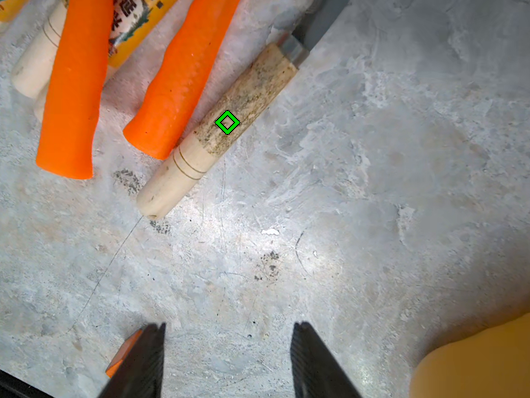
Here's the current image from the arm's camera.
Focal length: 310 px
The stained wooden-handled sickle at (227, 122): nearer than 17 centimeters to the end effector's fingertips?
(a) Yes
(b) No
a
